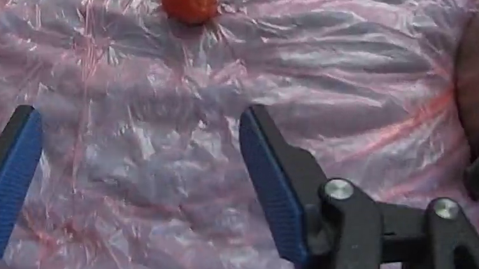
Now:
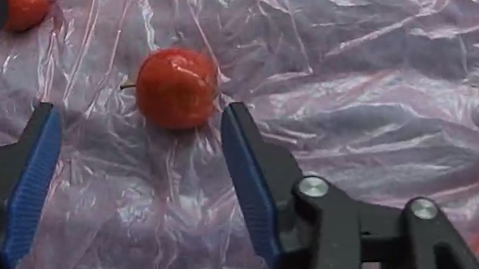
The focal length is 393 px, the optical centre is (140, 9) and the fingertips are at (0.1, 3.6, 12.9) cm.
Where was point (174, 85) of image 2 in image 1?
out of view
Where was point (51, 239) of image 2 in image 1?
[95, 102]
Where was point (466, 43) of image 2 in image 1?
out of view
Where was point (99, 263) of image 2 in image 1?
[132, 119]
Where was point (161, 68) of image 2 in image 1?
out of view
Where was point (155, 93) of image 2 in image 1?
out of view
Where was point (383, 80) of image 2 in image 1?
out of view
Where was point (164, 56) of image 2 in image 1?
out of view
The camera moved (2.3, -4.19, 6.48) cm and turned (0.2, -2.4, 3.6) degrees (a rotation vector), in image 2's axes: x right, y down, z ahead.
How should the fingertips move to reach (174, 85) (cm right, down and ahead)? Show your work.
In image 1: out of view, so can't triangulate
Depth ~ 14.5 cm
Right of the camera = (x - centre x) * depth / focal length = (174 - 140) * 14.5 / 393 = 1.3 cm
Down from the camera = (y - centre y) * depth / focal length = (85 - 9) * 14.5 / 393 = 2.8 cm
From the fingertips = (right, down, depth) - fingertips = (1.3, 2.8, 14.5) - (0.1, 3.6, 12.9) = (1.2, -0.8, 1.6) cm
Would the fingertips close on that exact spot? no
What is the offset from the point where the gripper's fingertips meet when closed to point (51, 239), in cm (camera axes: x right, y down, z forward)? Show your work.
In image 1: (95, 102)
Lens distortion: too large to triangulate
Depth ~ 13.6 cm
Right of the camera ~ -3.6 cm
Down from the camera ~ 9.3 cm
From the fingertips = (right, down, depth) - fingertips = (-3.6, 9.3, 13.6) - (0.1, 3.6, 12.9) = (-3.7, 5.7, 0.7) cm
Would the fingertips close on that exact spot? no
